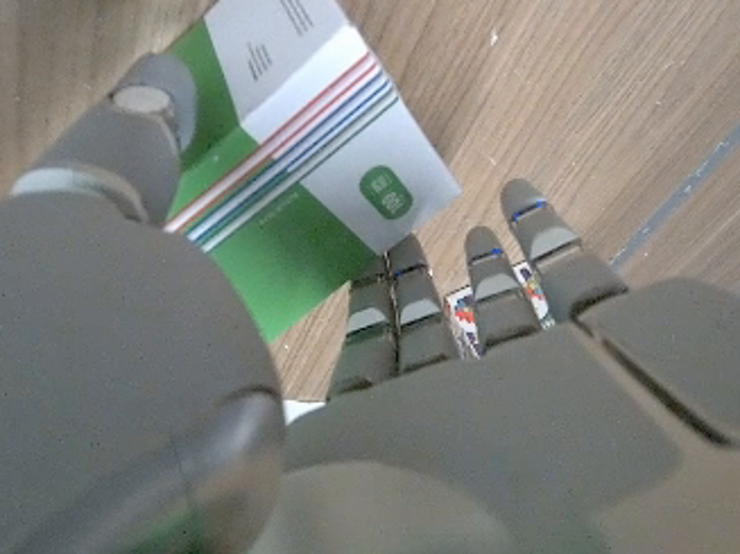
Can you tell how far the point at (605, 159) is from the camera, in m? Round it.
The point at (605, 159) sits about 0.30 m away.
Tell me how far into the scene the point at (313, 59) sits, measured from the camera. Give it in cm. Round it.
12 cm from the camera.
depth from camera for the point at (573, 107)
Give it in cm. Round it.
25 cm, roughly.
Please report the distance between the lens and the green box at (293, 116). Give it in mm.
126 mm from the camera.
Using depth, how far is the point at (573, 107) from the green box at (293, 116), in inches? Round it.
Close to 7 in.
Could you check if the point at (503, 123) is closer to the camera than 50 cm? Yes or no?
yes
